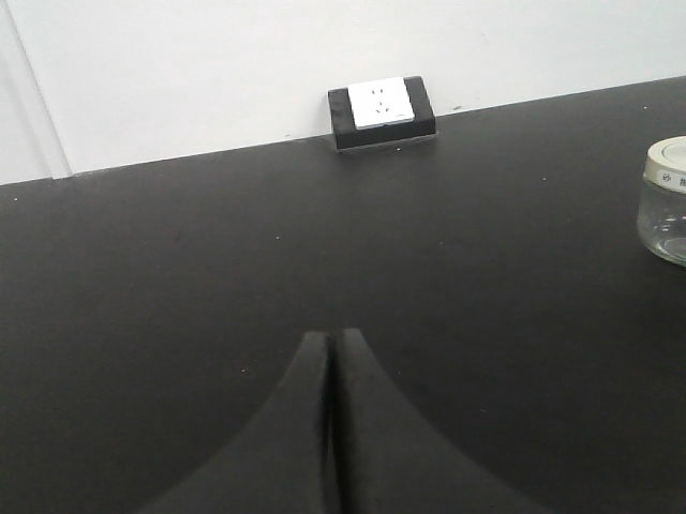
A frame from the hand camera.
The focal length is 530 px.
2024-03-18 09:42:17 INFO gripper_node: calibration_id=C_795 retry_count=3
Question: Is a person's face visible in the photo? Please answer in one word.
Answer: No

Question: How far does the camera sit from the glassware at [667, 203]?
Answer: That's 0.380 m.

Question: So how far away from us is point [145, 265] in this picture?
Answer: Depth: 0.523 m.

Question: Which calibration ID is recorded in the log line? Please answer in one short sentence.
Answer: The recorded calibration ID is C_795.

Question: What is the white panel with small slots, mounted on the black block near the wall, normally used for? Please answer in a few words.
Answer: Plugging in electrical devices

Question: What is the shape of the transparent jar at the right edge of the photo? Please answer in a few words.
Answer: Round and cylindrical

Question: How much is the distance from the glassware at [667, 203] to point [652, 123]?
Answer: That's roughly 0.363 m.

